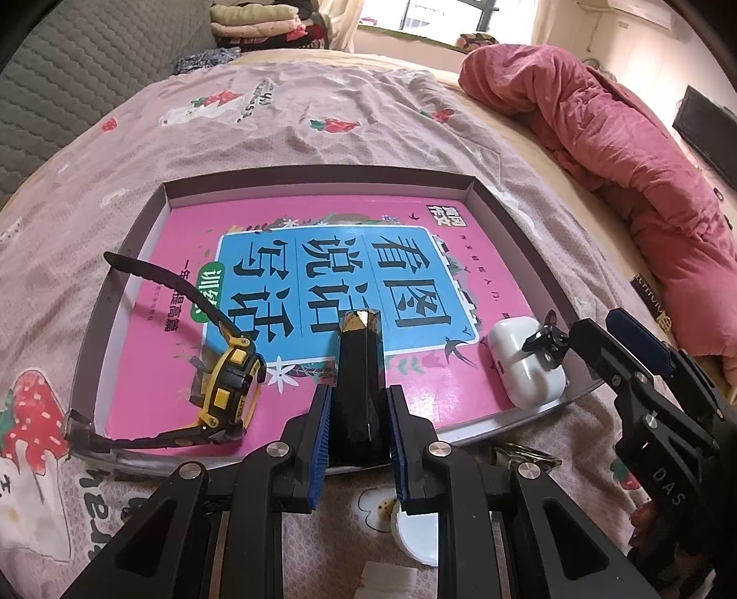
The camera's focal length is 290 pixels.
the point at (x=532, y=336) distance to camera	14.3 centimeters
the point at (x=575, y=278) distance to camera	24.7 centimeters
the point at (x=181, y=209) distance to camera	21.4 centimeters
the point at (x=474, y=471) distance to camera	6.4 centimeters
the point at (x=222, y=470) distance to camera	6.7 centimeters
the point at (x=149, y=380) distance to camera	12.4 centimeters
